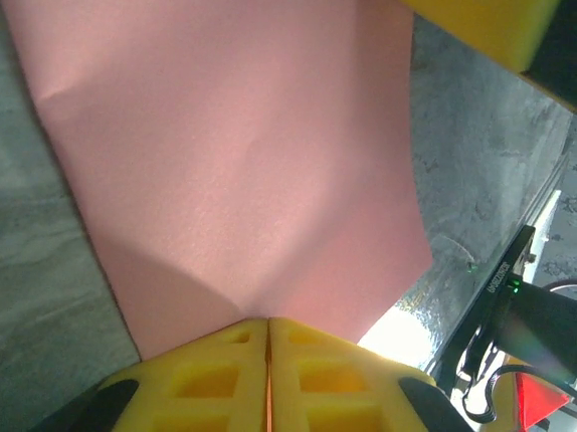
- teleop check: sideways distance from claw to the pink sheet at (220, 90)?
- left 0.008 m
